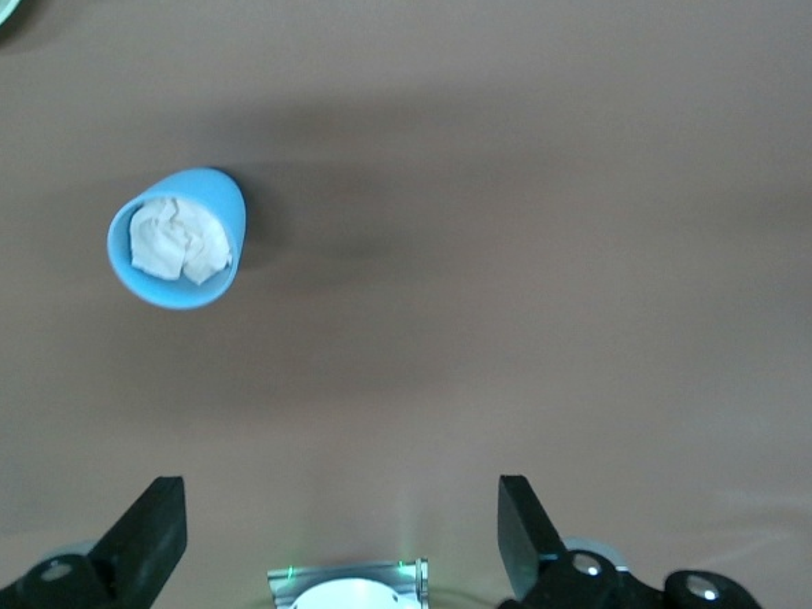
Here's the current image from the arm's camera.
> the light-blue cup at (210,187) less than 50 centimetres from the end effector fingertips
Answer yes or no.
Yes.
